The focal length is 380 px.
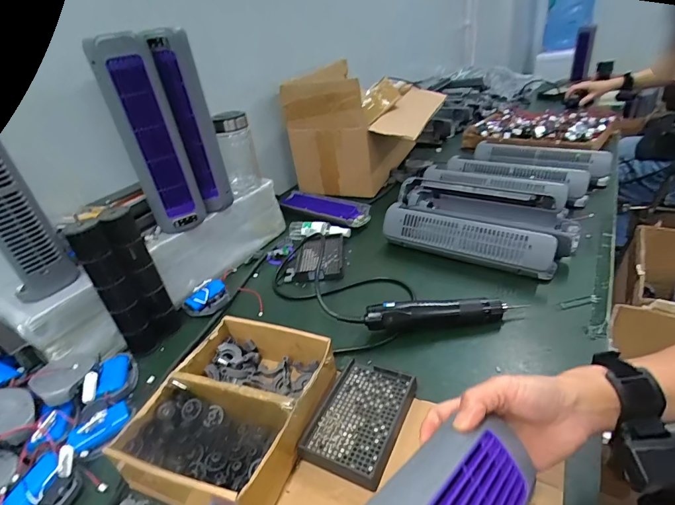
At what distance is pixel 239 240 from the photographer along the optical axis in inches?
30.99

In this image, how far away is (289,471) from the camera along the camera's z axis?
0.40 metres

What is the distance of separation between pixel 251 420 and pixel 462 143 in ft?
4.01

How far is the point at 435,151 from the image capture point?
4.298 ft

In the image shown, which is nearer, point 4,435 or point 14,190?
point 4,435

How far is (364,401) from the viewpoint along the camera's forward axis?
451 mm

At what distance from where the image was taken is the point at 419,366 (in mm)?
492

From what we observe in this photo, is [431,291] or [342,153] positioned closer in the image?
[431,291]

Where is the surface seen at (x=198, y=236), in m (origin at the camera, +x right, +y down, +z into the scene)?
(-0.257, -0.030, 0.710)

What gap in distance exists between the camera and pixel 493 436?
301 mm

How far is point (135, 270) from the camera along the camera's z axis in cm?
56.1

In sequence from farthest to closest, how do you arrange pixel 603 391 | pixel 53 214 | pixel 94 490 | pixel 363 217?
pixel 363 217 → pixel 53 214 → pixel 94 490 → pixel 603 391

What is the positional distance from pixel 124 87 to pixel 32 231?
23.8cm

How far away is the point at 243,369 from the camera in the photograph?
0.49 m

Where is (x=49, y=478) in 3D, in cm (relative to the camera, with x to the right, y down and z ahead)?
(-31.1, 24.5, 41.4)

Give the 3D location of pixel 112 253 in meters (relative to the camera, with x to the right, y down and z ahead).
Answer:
(-0.308, 0.001, 0.522)

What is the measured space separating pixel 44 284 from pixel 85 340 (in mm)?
101

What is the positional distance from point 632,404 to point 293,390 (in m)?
0.34

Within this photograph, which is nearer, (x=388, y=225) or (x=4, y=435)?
(x=4, y=435)

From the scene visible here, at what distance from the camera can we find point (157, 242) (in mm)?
652

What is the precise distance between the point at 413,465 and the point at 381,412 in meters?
0.17

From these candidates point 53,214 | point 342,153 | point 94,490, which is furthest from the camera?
point 342,153

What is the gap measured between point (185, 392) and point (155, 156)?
367mm
